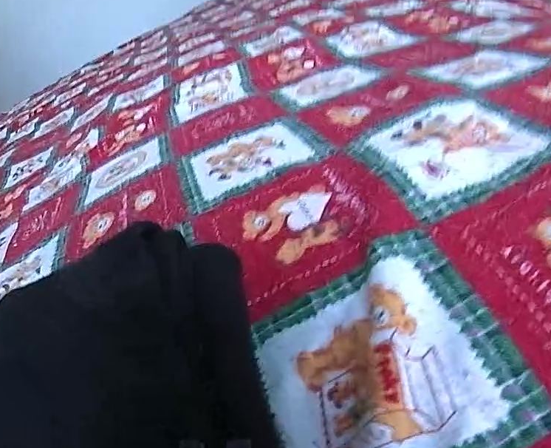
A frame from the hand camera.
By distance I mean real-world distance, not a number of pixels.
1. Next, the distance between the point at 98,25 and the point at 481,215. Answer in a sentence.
The 3D distance between the point at 98,25 and the point at 481,215 comes to 2333 millimeters.
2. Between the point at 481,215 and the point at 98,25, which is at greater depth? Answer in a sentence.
Between the point at 481,215 and the point at 98,25, the object deeper in the scene is the point at 98,25.
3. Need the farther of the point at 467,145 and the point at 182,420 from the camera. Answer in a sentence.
Checking the point at 467,145 against the point at 182,420, the farther from the camera turns out to be the point at 467,145.
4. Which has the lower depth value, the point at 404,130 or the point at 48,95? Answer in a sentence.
Between the point at 48,95 and the point at 404,130, the nearer to the camera turns out to be the point at 404,130.
